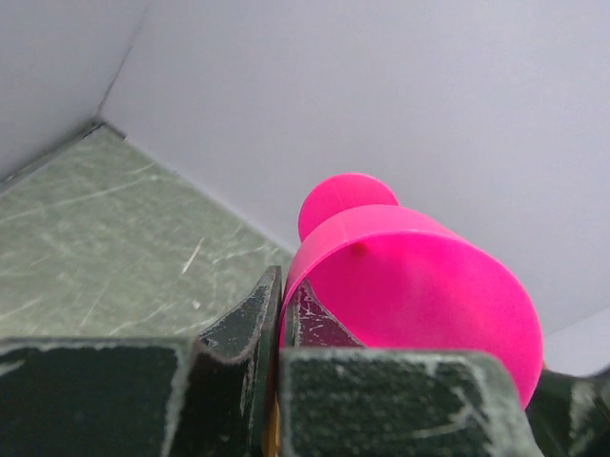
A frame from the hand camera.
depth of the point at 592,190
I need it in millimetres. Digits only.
743
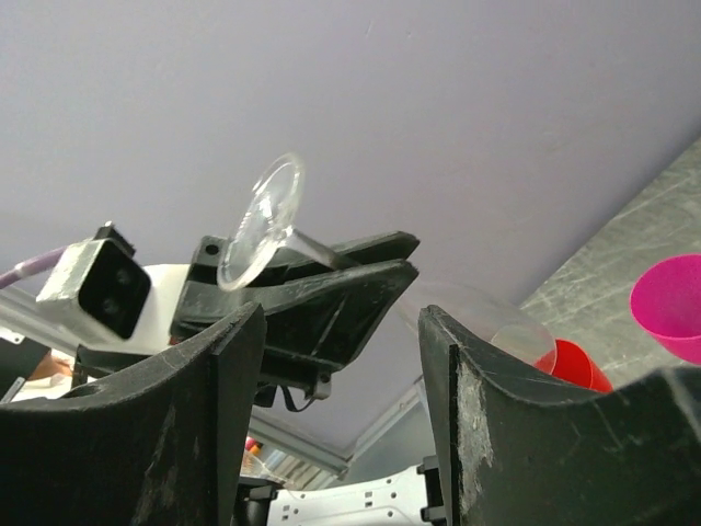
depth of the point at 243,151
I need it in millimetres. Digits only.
557
